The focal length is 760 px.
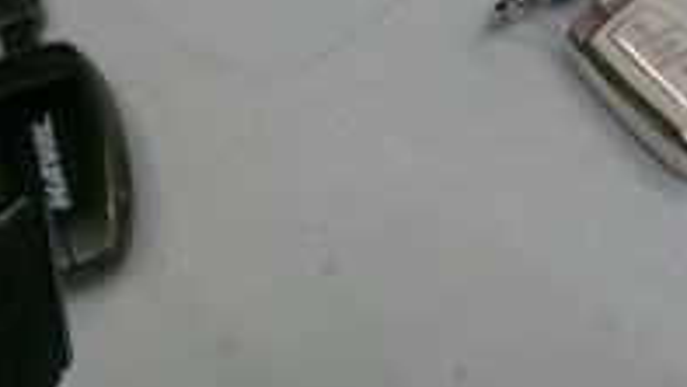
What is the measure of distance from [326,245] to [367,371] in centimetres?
3.8

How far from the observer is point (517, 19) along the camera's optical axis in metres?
0.26

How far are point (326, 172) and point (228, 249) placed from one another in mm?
37

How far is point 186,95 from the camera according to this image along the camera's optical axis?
23.9 centimetres

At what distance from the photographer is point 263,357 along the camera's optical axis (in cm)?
18.1

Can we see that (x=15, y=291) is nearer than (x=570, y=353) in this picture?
Yes

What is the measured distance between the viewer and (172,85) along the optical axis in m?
0.24

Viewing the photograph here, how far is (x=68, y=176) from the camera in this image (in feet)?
0.67

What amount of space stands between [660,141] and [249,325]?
0.400 ft

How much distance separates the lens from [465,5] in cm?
26.3

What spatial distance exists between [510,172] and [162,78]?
115 millimetres

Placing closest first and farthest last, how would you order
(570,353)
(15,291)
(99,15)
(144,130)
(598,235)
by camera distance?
1. (15,291)
2. (570,353)
3. (598,235)
4. (144,130)
5. (99,15)

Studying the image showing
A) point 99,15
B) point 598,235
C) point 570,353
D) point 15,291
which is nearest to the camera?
point 15,291

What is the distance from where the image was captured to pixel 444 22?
258mm

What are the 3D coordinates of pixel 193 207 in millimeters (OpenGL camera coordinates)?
(-42, -4, -211)

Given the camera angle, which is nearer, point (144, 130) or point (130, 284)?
point (130, 284)

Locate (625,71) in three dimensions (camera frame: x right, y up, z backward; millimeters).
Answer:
(82, 35, -219)

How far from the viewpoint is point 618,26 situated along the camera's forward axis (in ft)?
0.75

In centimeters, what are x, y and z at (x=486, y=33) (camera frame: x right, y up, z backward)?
(4.8, 5.4, -25.3)

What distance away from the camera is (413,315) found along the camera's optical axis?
0.19 meters

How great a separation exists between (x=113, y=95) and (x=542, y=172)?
134 mm

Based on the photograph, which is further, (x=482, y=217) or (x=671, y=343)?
(x=482, y=217)

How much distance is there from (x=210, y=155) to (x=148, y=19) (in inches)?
2.80
